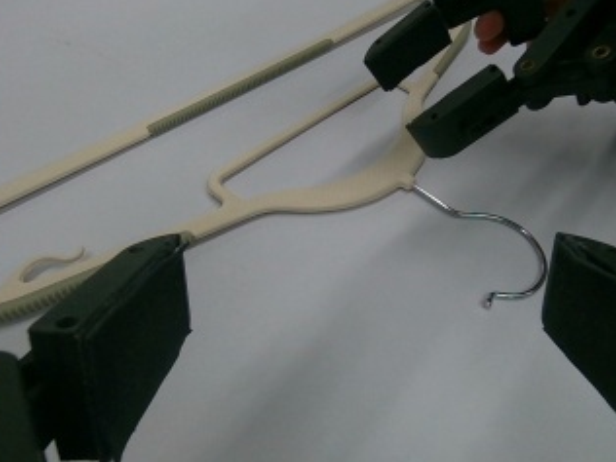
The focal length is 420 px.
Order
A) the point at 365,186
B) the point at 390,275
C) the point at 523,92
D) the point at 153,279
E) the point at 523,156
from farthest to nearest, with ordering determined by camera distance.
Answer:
the point at 523,156, the point at 365,186, the point at 390,275, the point at 523,92, the point at 153,279

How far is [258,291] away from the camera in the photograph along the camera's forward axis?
177 mm

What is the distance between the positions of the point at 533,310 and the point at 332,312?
8.6 cm

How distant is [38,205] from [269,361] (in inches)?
5.24

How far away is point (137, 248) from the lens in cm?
8.8

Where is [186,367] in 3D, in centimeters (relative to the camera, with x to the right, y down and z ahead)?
(-4.4, 5.0, 15.6)

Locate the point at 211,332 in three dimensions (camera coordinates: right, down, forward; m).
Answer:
(-0.037, 0.039, 0.165)

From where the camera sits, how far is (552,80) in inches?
5.78

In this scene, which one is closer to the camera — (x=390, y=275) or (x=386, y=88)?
(x=390, y=275)

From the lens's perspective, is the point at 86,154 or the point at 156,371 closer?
the point at 156,371

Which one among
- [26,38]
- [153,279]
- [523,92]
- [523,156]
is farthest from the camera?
[26,38]

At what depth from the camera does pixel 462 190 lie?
220 millimetres

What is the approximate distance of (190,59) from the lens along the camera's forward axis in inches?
11.19

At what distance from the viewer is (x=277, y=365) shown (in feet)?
0.518

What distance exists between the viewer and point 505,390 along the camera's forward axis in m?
0.155

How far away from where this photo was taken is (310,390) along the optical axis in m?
0.153

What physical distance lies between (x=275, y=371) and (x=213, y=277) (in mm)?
49

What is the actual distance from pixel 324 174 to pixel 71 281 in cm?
12.6

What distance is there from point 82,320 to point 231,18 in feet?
1.030

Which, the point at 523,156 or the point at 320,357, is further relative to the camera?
the point at 523,156

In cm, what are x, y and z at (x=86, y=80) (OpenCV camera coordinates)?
(-13.6, -9.2, 26.3)

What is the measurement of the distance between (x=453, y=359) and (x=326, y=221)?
83 mm

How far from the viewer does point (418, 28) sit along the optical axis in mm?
198
